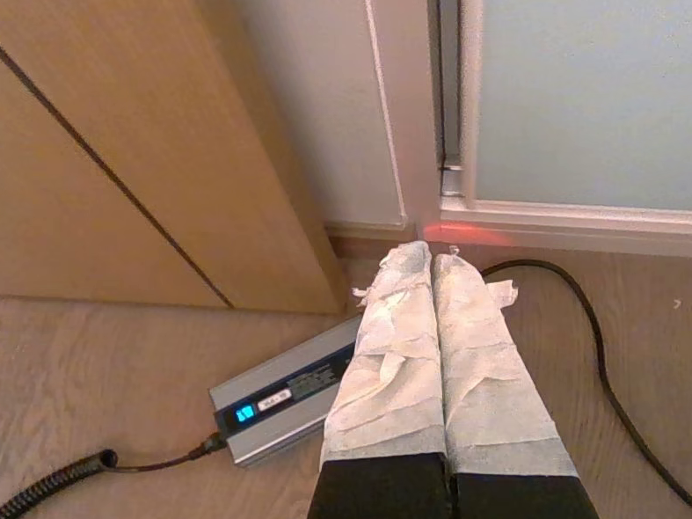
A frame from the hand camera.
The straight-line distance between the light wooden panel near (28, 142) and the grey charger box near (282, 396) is 0.398 m.
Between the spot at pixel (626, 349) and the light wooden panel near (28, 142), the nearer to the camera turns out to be the light wooden panel near (28, 142).
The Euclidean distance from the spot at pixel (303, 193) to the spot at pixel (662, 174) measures 0.422 m.
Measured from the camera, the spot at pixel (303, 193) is 0.595 m away.
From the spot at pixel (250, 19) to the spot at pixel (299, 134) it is 0.157 m.
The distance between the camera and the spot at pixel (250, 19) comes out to 0.515 m.
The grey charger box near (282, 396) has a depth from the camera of 0.727 m.
